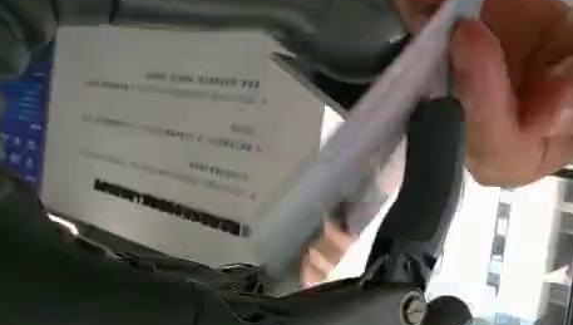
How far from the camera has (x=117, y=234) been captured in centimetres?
433.1

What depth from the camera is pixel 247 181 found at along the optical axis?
3458 millimetres

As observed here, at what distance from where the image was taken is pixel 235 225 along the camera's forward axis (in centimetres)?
349.8

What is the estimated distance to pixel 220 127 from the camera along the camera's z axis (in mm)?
3657

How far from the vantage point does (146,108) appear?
417.8 centimetres

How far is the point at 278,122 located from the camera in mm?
3320

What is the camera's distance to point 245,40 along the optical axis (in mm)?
3555

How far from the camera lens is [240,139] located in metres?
3.532

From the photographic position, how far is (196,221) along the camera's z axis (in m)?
3.750
